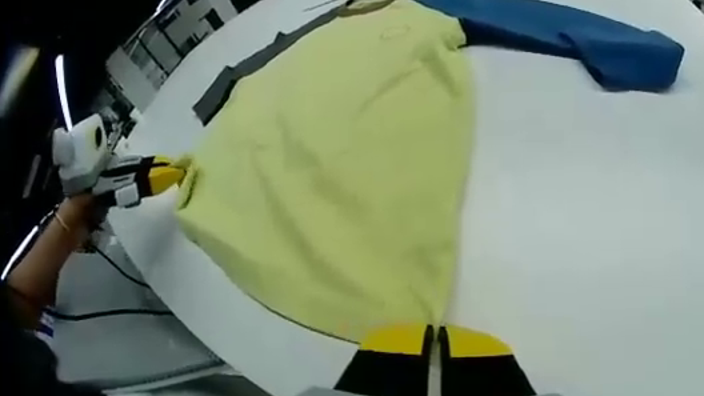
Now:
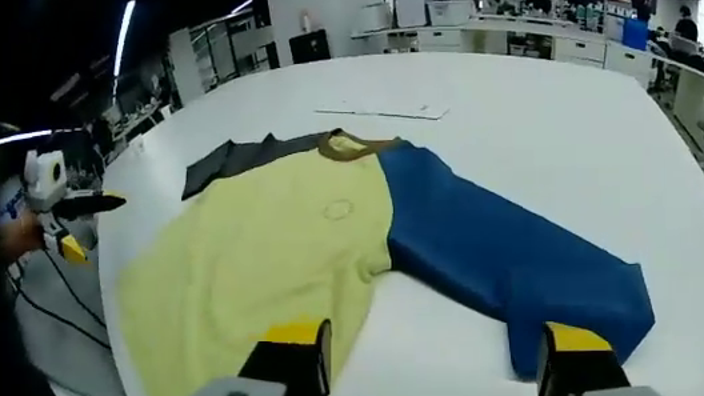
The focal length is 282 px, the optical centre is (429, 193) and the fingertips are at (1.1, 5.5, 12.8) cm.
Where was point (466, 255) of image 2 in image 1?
[527, 23]
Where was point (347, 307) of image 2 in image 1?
[452, 66]
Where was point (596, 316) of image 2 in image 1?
[644, 49]
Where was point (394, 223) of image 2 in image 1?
[456, 16]
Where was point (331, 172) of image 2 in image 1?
[366, 20]
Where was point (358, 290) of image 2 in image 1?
[452, 55]
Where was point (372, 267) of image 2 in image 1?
[456, 40]
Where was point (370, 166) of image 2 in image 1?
[403, 5]
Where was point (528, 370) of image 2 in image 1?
[614, 84]
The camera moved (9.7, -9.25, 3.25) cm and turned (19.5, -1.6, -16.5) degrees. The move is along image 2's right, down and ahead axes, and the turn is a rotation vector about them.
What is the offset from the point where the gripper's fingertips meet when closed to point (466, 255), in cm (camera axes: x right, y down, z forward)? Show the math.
Same point in image 1: (527, 23)
Lens distortion: too large to triangulate
Estimated depth ~ 21.0 cm
Right of the camera = (x - centre x) * depth / focal length = (466 - 429) * 21.0 / 282 = 2.8 cm
Down from the camera = (y - centre y) * depth / focal length = (255 - 193) * 21.0 / 282 = 4.6 cm
From the fingertips = (right, down, depth) - fingertips = (2.8, 4.6, 21.0) - (1.1, 5.5, 12.8) = (1.7, -0.9, 8.2) cm
Between the fingers? no
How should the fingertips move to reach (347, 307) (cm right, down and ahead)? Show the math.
Same point in image 1: (452, 66)
Lens distortion: too large to triangulate
Estimated depth ~ 18.4 cm
Right of the camera ~ -5.8 cm
Down from the camera ~ 8.1 cm
From the fingertips = (right, down, depth) - fingertips = (-5.8, 8.1, 18.4) - (1.1, 5.5, 12.8) = (-6.9, 2.6, 5.6) cm
Between the fingers? no
